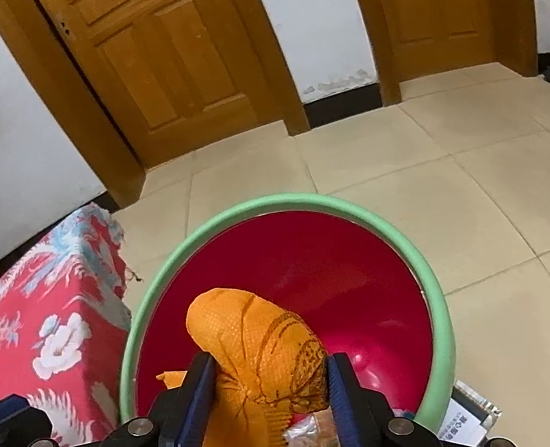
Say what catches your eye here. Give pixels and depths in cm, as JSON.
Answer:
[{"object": "crumpled orange bag", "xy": [259, 337], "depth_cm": 11.0}, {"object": "bin", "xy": [282, 199], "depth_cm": 27.0}]

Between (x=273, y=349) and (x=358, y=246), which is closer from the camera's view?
(x=273, y=349)

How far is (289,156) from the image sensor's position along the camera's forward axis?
1.380 m

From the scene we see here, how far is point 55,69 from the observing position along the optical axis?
1.188 metres

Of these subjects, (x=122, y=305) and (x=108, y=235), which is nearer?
(x=122, y=305)

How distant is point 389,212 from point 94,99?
1.433 m

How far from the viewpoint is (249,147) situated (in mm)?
1544

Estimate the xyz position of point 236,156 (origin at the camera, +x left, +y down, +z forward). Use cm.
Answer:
(17.3, -30.7, 152.9)

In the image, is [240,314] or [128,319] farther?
[128,319]

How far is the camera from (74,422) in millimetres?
170

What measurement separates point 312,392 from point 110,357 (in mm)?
211

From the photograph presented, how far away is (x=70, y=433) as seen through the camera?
16.4 centimetres

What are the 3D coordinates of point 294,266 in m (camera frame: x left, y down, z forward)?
(-0.018, 0.040, 0.316)

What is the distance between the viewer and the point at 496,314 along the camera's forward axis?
2.091 ft

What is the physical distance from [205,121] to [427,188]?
1.106 m

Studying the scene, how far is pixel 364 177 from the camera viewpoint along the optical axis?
1131mm

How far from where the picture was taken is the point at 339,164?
1226 mm

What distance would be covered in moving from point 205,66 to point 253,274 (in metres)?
1.412
